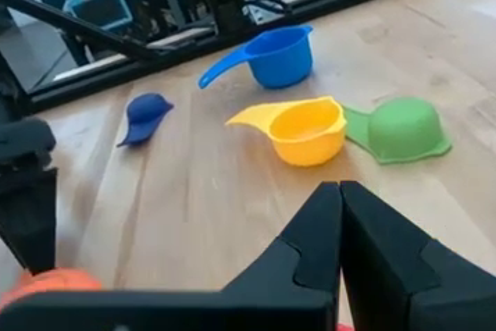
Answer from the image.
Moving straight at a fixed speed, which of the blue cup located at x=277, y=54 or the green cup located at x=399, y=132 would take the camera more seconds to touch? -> The blue cup.
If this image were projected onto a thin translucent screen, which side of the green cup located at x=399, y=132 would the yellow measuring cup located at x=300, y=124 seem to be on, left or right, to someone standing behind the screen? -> Right.
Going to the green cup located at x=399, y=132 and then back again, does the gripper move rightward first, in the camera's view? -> Yes.
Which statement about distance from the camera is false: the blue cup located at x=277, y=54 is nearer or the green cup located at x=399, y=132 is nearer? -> The blue cup is nearer.
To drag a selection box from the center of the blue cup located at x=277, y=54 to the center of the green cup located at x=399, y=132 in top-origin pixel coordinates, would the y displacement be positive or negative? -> Positive.
